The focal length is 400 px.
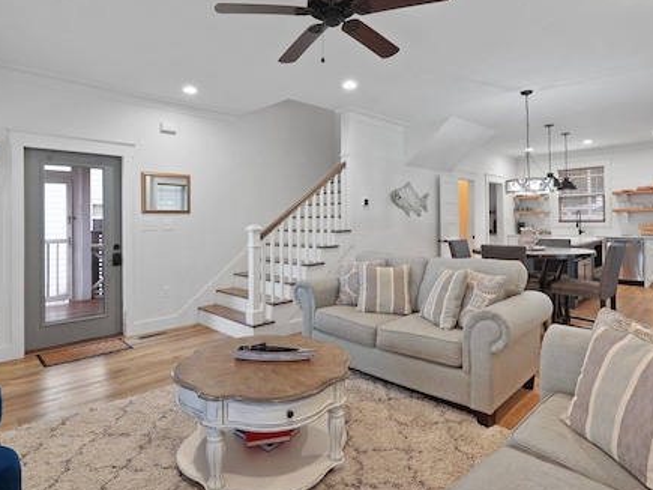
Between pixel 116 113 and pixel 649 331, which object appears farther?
pixel 116 113

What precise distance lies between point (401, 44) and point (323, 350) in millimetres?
2599

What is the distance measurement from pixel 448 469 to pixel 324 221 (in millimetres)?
3569

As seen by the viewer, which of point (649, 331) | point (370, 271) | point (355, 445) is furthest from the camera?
point (370, 271)

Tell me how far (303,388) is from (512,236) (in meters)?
8.30

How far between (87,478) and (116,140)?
337cm

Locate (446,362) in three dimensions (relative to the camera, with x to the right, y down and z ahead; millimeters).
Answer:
(775, 749, 2636)

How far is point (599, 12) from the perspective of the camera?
110 inches

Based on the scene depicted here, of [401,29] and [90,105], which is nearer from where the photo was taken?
[401,29]

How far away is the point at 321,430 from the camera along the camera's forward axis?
2.36 m

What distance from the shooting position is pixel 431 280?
3.29 m

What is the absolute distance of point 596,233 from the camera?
8324mm

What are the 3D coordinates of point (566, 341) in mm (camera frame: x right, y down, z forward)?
(1025, 406, 1738)

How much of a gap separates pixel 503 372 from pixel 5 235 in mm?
4287

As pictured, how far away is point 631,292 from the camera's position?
7.04m

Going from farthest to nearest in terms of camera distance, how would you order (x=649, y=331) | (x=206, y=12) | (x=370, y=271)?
(x=370, y=271) → (x=206, y=12) → (x=649, y=331)

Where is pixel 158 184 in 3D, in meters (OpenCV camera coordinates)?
(-1.96, -0.72, 4.60)

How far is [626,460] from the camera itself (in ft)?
4.13

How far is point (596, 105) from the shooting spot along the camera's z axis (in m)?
5.19

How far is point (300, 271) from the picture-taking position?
15.4ft

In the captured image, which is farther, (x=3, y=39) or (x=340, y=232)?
(x=340, y=232)

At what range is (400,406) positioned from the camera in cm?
275

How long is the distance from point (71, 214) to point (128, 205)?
54 centimetres
